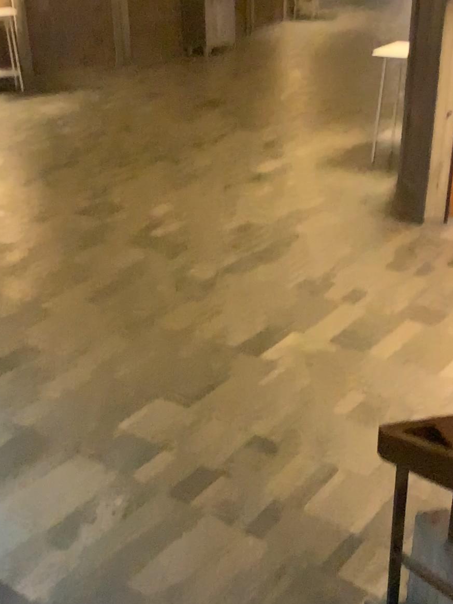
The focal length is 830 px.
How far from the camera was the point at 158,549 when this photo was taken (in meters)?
3.89

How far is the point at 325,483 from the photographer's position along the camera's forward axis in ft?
14.2

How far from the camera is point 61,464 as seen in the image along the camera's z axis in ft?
14.9

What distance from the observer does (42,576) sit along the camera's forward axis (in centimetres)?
374

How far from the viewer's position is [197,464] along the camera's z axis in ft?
14.8

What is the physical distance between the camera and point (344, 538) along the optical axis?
395 centimetres

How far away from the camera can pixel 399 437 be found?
3059 millimetres
